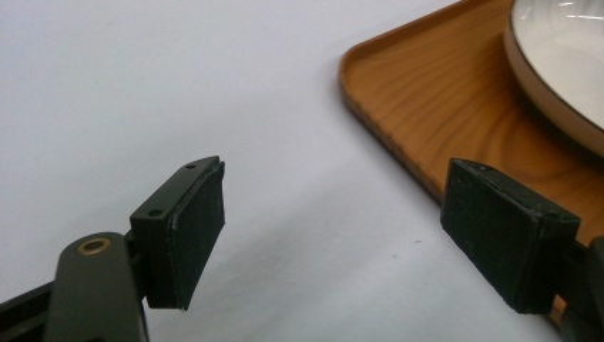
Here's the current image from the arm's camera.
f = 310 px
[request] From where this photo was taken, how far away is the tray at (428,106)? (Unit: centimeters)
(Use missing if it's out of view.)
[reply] 19.2cm
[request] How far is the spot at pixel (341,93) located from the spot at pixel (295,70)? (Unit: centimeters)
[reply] 3.3cm
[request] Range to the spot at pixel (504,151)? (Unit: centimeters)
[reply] 18.2cm
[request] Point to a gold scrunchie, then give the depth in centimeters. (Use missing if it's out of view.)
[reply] missing
